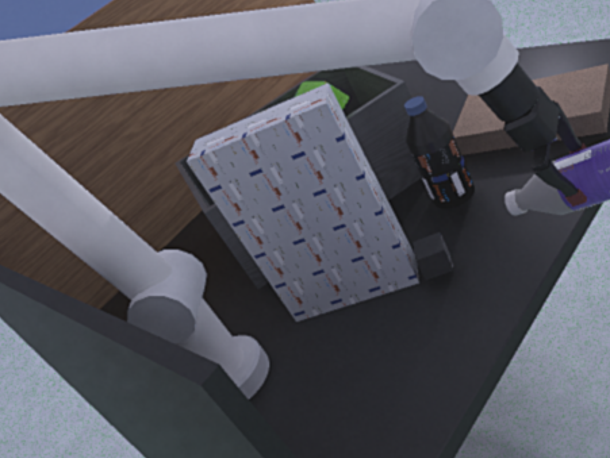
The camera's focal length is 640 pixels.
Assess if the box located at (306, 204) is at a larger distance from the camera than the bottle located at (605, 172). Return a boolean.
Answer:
True
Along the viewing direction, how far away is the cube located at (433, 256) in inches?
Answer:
It's 34.3 in away.
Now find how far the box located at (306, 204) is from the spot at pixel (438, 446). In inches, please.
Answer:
approx 13.1 in
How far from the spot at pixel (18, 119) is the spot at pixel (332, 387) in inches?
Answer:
Roughly 29.7 in.
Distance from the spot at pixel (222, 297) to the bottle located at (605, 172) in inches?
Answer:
The distance is about 25.8 in.
